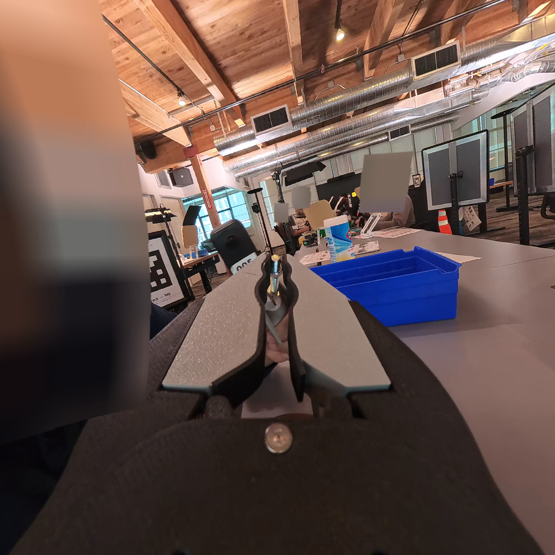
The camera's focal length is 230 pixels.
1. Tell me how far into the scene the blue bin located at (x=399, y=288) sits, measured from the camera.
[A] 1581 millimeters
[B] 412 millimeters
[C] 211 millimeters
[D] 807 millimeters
B
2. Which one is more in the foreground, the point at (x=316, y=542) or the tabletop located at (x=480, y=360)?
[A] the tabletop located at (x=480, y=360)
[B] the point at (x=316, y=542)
B
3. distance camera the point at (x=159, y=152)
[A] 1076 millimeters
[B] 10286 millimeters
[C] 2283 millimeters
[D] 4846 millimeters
D
